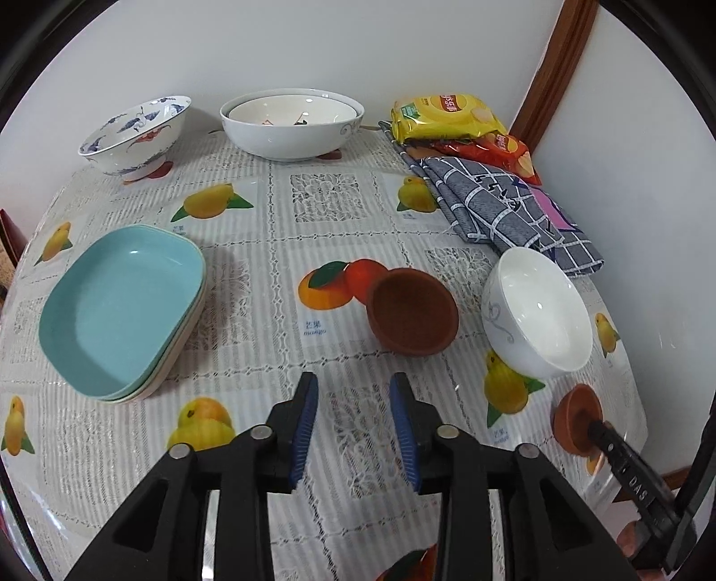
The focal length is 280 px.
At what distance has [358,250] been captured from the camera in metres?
0.251

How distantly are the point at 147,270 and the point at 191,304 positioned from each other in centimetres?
8.9

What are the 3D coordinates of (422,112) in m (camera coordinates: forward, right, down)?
(0.337, 0.107, -0.309)

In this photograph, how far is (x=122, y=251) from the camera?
7.19 inches

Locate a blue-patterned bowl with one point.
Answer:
(134, 134)

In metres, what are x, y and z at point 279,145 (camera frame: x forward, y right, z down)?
(0.262, -0.084, -0.187)

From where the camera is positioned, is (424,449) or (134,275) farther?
(134,275)

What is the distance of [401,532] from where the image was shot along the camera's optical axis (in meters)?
0.137

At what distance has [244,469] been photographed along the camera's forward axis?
61 mm

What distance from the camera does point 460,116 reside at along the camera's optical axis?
324 mm

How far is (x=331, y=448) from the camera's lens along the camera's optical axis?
0.162 m

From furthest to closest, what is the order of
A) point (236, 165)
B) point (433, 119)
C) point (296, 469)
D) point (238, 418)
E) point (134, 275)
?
point (433, 119) → point (236, 165) → point (134, 275) → point (238, 418) → point (296, 469)

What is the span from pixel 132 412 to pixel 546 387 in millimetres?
355

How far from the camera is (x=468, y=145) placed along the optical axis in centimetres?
36.8

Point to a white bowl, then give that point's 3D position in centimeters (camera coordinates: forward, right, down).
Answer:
[537,313], at (23.9, 18.9, 0.2)

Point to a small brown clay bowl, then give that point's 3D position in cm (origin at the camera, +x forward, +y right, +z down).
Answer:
(414, 310), at (21.6, 4.8, 0.0)

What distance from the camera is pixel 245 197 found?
25.8cm

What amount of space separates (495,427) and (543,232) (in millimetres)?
273

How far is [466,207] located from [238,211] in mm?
248

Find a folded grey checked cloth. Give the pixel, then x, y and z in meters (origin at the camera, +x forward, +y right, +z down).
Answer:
(496, 201), at (0.249, 0.153, -0.118)

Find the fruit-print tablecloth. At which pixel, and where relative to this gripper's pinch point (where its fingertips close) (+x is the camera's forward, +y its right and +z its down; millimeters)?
(277, 214), offset (128, -76, -132)

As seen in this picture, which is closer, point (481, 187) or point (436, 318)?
point (436, 318)
